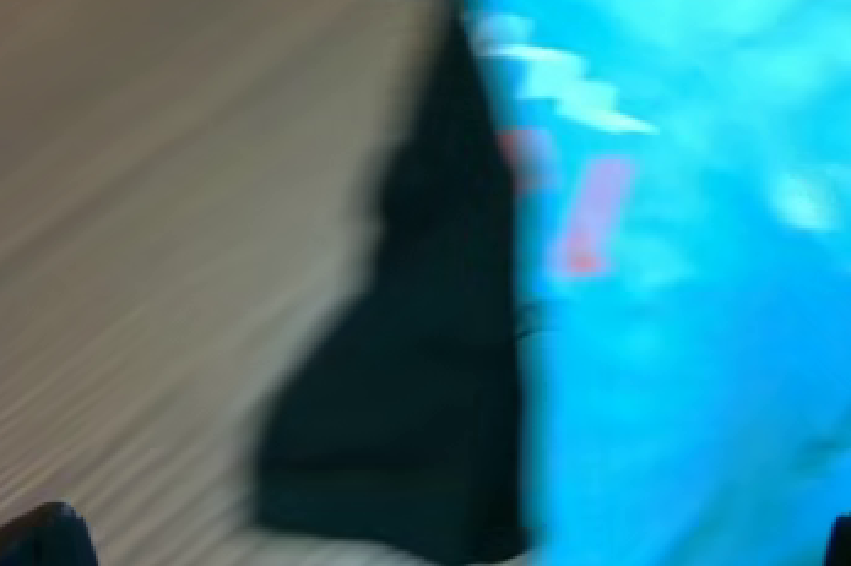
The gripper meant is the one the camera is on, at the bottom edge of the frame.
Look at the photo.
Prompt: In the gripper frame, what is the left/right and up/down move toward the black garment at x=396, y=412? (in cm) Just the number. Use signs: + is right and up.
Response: (-2.2, -9.5)

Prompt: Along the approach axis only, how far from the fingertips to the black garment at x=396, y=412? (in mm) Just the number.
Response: 161

